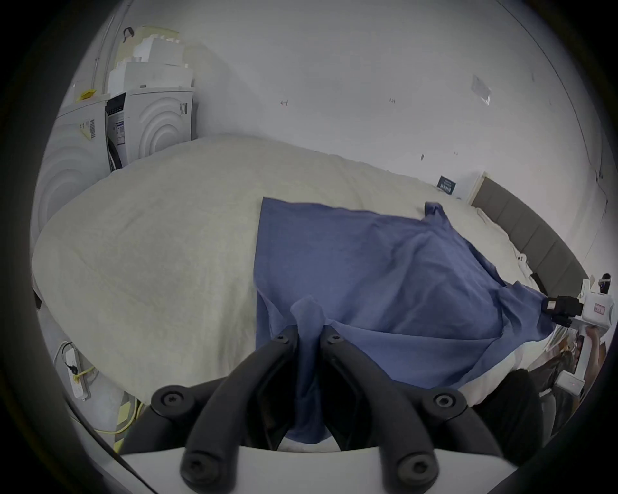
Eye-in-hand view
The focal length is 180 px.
Between point <297, 117> and point <332, 343>, the more distant from the lens is point <297, 117>.
The camera sees point <388, 213> at a depth of 0.454 metres.
Between point <152, 275> and point <356, 246>, the nearer to the camera turns out to be point <152, 275>.
The camera's distance to point <233, 241> comes out to 0.260 metres.
The depth of point <163, 144> is 0.675 metres.
A string stretched from point <297, 117> to point <332, 343> would measure 1.217 metres.
